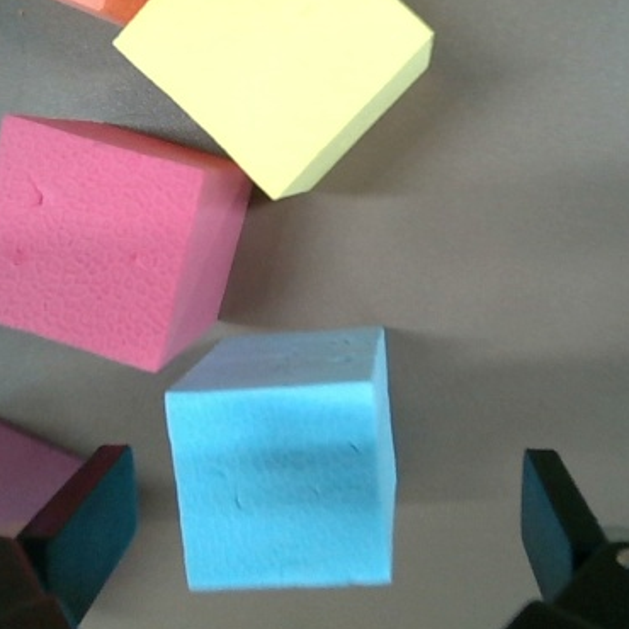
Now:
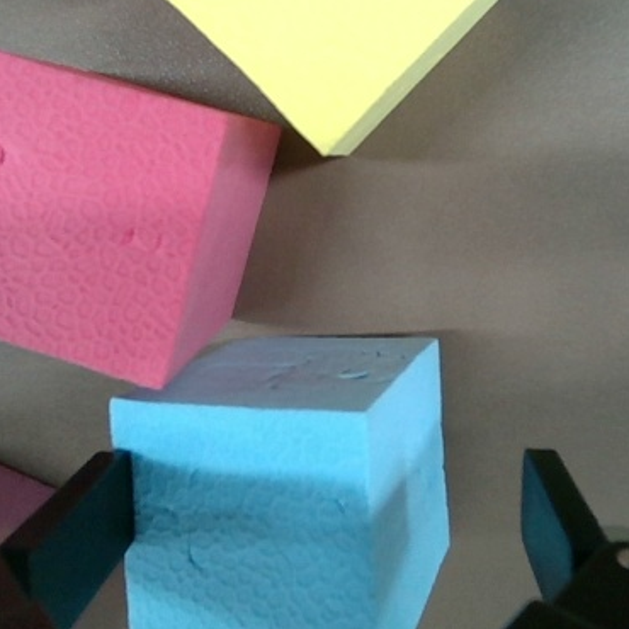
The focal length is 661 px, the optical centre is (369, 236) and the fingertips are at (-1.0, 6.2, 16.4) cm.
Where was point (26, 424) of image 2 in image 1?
[54, 404]
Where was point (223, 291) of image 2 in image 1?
[209, 298]
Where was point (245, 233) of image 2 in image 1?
[227, 253]
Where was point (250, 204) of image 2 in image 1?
[230, 230]
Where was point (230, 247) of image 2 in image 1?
[214, 264]
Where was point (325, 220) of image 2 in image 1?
[291, 242]
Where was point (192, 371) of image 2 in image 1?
[206, 365]
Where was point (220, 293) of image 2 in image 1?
[206, 299]
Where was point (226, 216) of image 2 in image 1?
[209, 241]
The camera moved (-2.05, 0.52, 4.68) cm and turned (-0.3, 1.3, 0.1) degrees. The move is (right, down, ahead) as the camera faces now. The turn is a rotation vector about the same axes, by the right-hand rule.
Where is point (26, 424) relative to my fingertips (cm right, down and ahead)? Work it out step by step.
Match in image 1: (54, 404)
Lens distortion: small
With the camera's turn undone = (54, 404) rotated by (0.3, -1.3, -0.1) degrees = (36, 403)
Disparity in y = 403 − 424 = -21 px
Pixels from centre = 403 − 236 = 167 px
Depth = (focal length × move down − pixels from centre × move ahead) ÷ disparity = (661 × 0.52 − 167 × 4.68) ÷ (-21) = (343.72 − 781.56) ÷ (-21) = -437.84 ÷ (-21) = 20.8 cm
Right of the camera ≈ -10.9 cm
Down from the camera ≈ 6.0 cm
From the fingertips = (right, down, depth) − fingertips = (-10.9, 6.0, 20.8) − (-1.0, 6.2, 16.4) = (-9.9, -0.2, 4.4) cm
Between the fingers? no
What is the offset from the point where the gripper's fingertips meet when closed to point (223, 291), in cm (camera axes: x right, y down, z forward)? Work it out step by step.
Match in image 1: (209, 298)
Lens distortion: small
With the camera's turn undone = (209, 298) rotated by (0.3, -1.3, -0.1) degrees = (193, 295)
Disparity in x = 193 − 223 = -30 px
Pixels from centre = 193 − 369 = -176 px
Depth = (focal length × move right − pixels from centre × move ahead) ÷ disparity = (661 × (-2.05) − (-176) × 4.68) ÷ (-30) = (-1355.05 − (-823.68)) ÷ (-30) = -531.37 ÷ (-30) = 17.7 cm
Right of the camera = (x − centre x) × depth ÷ focal length = (223 − 369) × 17.7 ÷ 661 = -3.9 cm
Down from the camera = (y − centre y) × depth ÷ focal length = (291 − 236) × 17.7 ÷ 661 = 1.5 cm
From the fingertips = (right, down, depth) − fingertips = (-3.9, 1.5, 17.7) − (-1.0, 6.2, 16.4) = (-2.9, -4.7, 1.3) cm
Between the fingers? no
